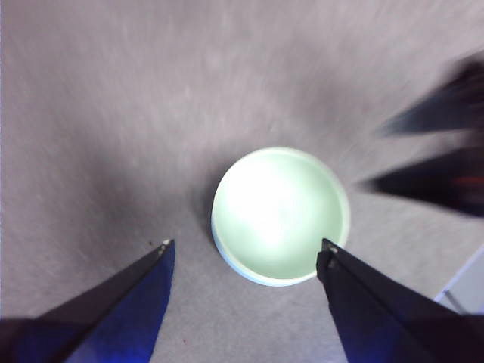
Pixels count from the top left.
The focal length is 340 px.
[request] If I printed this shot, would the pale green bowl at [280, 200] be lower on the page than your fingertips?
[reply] no
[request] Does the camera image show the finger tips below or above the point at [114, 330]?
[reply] above
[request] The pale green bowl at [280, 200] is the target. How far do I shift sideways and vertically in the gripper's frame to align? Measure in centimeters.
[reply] 4.2cm to the right, 10.6cm down
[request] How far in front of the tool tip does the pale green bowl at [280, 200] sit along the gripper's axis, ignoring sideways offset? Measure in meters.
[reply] around 0.291m
